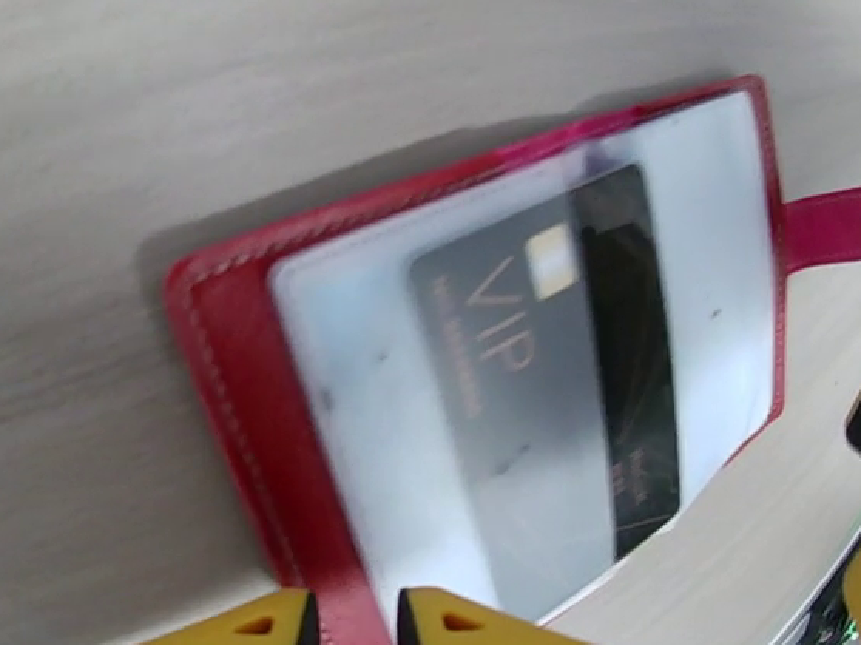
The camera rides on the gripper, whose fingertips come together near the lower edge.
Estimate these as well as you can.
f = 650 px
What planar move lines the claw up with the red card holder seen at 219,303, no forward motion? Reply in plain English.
You'd go 1.9 cm to the left and 4.4 cm up.
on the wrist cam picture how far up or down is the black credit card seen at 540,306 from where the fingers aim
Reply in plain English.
Looks like 3.6 cm up.
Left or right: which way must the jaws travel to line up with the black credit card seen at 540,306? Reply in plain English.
The answer is right.
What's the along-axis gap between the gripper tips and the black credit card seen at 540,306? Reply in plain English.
Close to 4.0 cm.
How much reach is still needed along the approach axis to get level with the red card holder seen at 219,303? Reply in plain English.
Approx. 2.4 cm.
